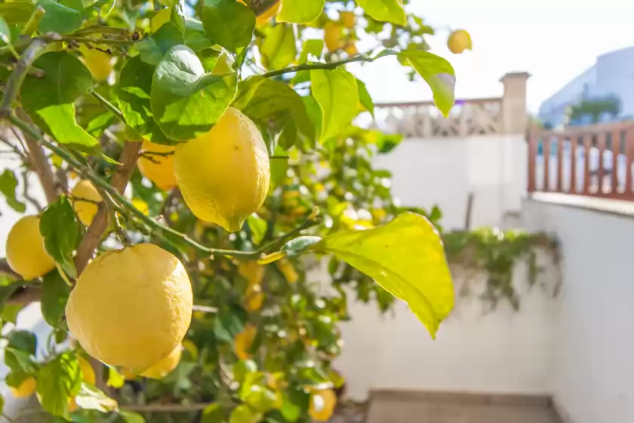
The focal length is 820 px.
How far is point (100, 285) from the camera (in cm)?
48.0
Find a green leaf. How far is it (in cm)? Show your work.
Position in the image: (401, 263)
Endpoints: (343, 231), (452, 299)
Size in pixels = √((452 - 343)² + (299 - 231)²) = 128 px
Actual size ≈ 7.4 cm
Depth = focal length · actual size / size in pixels = 820 · 7.4 / 128 = 47.4 cm
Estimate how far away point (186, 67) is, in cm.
40.6
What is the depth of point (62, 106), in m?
0.45
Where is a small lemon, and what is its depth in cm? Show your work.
Position in the image: (130, 306)
Endpoints: (84, 347), (182, 263)
Size in pixels = √((182 - 84)² + (347 - 263)²) = 129 px
Actual size ≈ 7.6 cm
Depth = focal length · actual size / size in pixels = 820 · 7.6 / 129 = 48.3 cm
